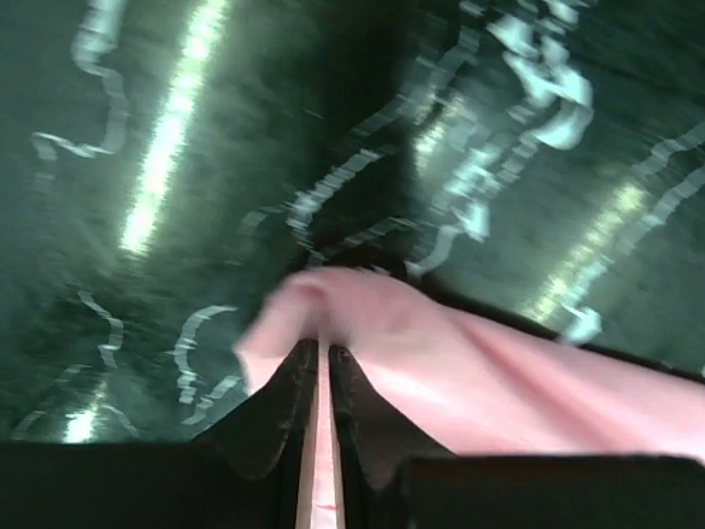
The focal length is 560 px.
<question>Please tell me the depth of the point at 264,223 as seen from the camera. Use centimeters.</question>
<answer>13.9 centimeters.</answer>
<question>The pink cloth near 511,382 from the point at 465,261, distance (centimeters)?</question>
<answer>4.0 centimeters.</answer>
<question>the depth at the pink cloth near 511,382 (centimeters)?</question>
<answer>15.8 centimeters.</answer>
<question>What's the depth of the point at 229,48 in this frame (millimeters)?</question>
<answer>119 millimeters.</answer>
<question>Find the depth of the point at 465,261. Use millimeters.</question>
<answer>146 millimeters.</answer>
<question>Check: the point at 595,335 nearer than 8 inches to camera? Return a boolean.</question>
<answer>True</answer>
